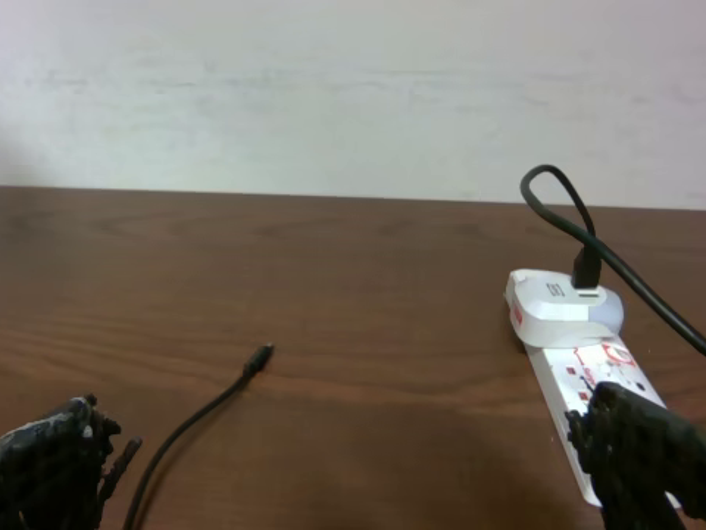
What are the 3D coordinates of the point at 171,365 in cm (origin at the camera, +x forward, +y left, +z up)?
(34.7, 13.4, -7.5)

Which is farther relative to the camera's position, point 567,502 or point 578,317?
point 578,317

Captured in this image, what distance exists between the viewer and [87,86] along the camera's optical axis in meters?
0.557

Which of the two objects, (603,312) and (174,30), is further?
(174,30)

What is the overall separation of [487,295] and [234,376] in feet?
0.741

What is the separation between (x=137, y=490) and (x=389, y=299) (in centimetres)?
23.9

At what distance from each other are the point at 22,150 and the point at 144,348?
0.426m

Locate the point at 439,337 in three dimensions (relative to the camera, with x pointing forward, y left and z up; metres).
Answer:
(0.374, -0.066, -0.057)

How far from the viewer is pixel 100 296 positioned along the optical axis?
1.394 feet

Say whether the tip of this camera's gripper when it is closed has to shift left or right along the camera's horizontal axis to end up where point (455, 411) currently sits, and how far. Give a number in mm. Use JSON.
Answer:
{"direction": "right", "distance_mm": 70}

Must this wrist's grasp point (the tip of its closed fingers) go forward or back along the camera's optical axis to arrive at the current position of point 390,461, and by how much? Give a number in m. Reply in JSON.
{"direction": "forward", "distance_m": 0.184}

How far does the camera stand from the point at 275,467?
276 millimetres

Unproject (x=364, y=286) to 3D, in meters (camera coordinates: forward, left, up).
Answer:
(0.436, -0.010, -0.019)

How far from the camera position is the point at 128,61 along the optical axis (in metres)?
0.539

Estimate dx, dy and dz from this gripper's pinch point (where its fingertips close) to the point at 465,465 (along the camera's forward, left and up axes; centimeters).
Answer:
(18.1, -6.9, -8.1)

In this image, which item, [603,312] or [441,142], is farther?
[441,142]

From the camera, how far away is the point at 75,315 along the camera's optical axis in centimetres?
39.9

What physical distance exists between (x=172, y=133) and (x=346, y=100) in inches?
8.63

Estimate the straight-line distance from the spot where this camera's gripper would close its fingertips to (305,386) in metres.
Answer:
0.242

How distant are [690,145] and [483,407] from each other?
1.401 ft

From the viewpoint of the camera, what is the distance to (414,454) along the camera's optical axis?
283mm

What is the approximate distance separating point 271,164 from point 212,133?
80mm

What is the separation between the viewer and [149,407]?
314 millimetres

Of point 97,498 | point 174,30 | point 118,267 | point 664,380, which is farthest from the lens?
point 174,30

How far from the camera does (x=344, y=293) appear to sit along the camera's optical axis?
0.427 meters

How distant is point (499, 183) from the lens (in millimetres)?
578

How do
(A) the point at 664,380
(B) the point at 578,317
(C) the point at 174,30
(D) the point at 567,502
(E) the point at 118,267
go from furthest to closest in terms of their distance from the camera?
(C) the point at 174,30, (E) the point at 118,267, (A) the point at 664,380, (B) the point at 578,317, (D) the point at 567,502
